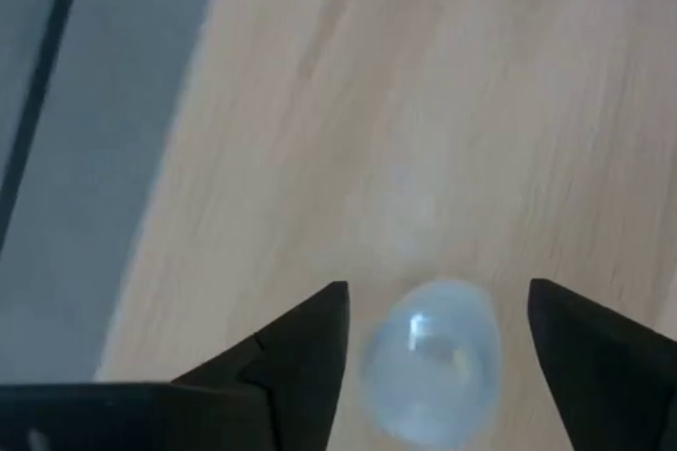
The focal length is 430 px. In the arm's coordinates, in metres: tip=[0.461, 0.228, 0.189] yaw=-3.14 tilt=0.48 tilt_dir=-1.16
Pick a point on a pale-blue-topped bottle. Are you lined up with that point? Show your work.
Pale-blue-topped bottle: pixel (433, 361)
Going straight down, the gripper lands at: (450, 291)
Error right in the picture ~ -0.006 m
Error up in the picture ~ -0.023 m
Picture right, in the arm's axes = (cos(yaw), sin(yaw)) = (cos(-3.14), sin(-3.14)) = (-1.000, -0.002)
Picture up, in the arm's axes = (-sin(yaw), cos(yaw)) = (0.002, -1.000)
Move = error right * picture right + error up * picture up = -0.006 * (-1.000, -0.002) + (-0.023) * (0.002, -1.000) = (0.006, 0.023) m
New position = tip + move = (0.461, 0.228) + (0.006, 0.023) = (0.467, 0.251) m
Distance to move = sqrt(0.006**2 + 0.023**2) = 0.024 m
Lined up (within 0.02 m)? 0.024 >= 0.02, so no
